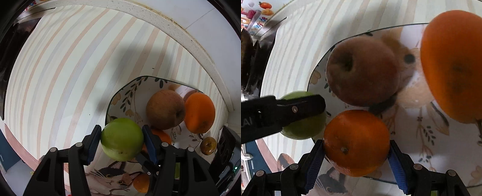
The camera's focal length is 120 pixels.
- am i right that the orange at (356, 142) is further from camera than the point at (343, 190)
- no
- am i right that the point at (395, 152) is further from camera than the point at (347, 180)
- no
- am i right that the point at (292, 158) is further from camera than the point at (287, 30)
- no
